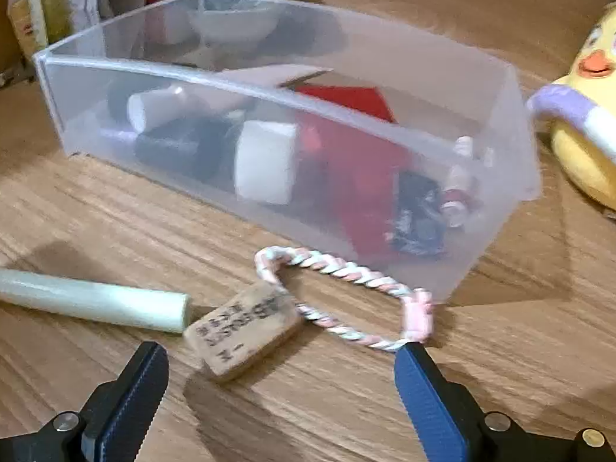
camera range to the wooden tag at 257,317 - 13.4 cm
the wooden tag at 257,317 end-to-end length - 4.1 cm
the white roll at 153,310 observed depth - 13.1 cm
